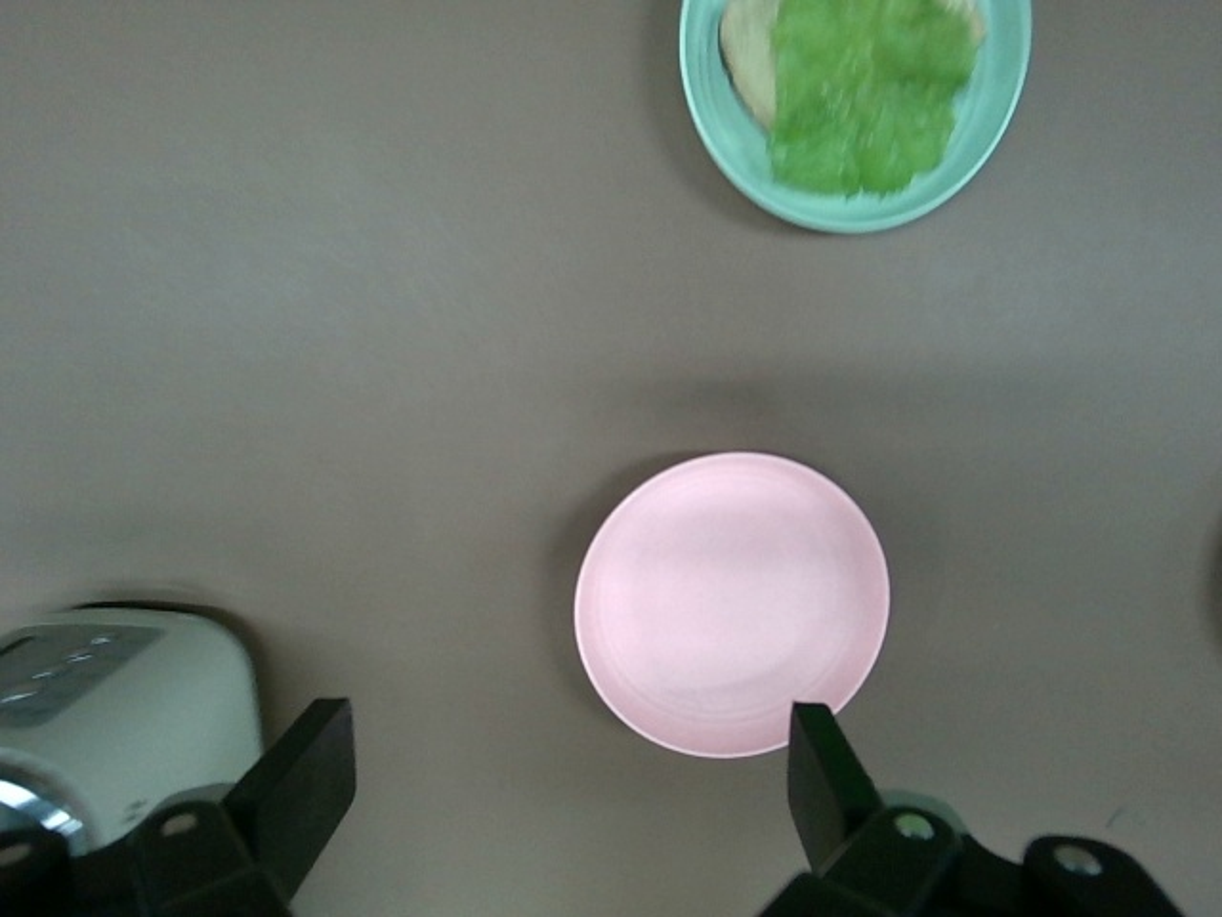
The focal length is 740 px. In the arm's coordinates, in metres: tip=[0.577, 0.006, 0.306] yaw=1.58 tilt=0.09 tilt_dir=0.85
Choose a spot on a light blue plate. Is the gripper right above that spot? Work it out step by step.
Light blue plate: at (736, 142)
Going straight down, the gripper lands at: (569, 495)
Offset right in the image ≈ 0.101 m
Offset up in the image ≈ 0.205 m
Image right, in the arm's axes = (cos(yaw), sin(yaw)) = (cos(1.58), sin(1.58)) = (-0.009, 1.000)
Image up, in the arm's axes = (-sin(yaw), cos(yaw)) = (-1.000, -0.009)
Move = offset right × image right + offset up × image up = 0.101 × (-0.009, 1.000) + 0.205 × (-1.000, -0.009) = (-0.206, 0.099) m
Target = tip + move = (0.577, 0.006) + (-0.206, 0.099) = (0.371, 0.105) m
Length of the move = √((-0.206)² + 0.099²) = 0.229 m
Lined up (within 0.02 m)? 0.229 ≥ 0.02, so no
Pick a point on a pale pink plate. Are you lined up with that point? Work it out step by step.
Pale pink plate: at (732, 587)
Going straight down, the gripper lands at: (569, 495)
Offset right in the image ≈ 0.104 m
Offset up in the image ≈ -0.064 m
Image right, in the arm's axes = (cos(yaw), sin(yaw)) = (cos(1.58), sin(1.58)) = (-0.009, 1.000)
Image up, in the arm's axes = (-sin(yaw), cos(yaw)) = (-1.000, -0.009)
Move = offset right × image right + offset up × image up = 0.104 × (-0.009, 1.000) + (-0.064) × (-1.000, -0.009) = (0.063, 0.105) m
Target = tip + move = (0.577, 0.006) + (0.063, 0.105) = (0.640, 0.111) m
Length of the move = √(0.063² + 0.105²) = 0.122 m
Lined up (within 0.02 m)? 0.122 ≥ 0.02, so no
